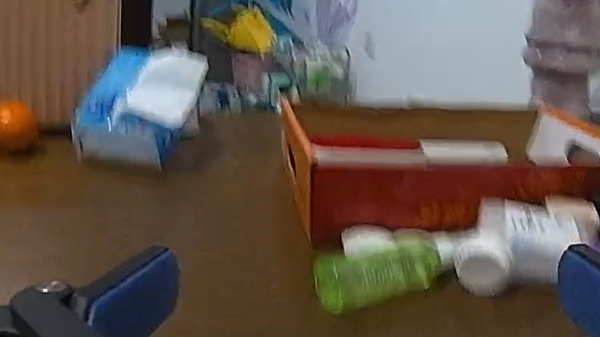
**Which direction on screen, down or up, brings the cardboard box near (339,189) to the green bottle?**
Down.

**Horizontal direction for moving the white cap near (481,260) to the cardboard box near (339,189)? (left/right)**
Left.

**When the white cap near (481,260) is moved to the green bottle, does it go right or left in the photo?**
Left.

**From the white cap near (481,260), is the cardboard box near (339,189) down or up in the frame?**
Up.

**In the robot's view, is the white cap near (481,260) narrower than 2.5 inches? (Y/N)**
Y.

